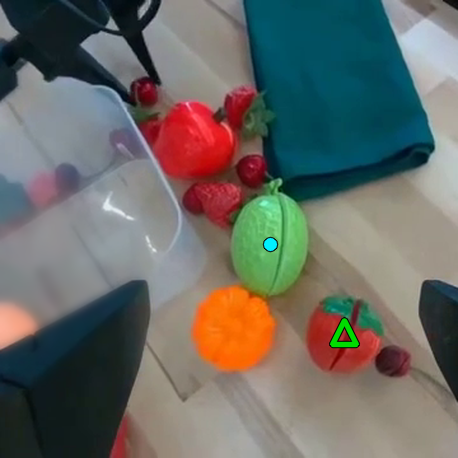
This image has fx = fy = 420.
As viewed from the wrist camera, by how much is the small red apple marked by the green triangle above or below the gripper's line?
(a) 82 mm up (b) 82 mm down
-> (b) 82 mm down
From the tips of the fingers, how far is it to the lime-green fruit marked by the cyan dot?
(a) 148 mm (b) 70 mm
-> (a) 148 mm
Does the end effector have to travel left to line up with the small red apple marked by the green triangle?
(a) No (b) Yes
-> (a) No
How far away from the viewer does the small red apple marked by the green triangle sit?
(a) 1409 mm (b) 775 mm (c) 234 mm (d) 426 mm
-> (c) 234 mm
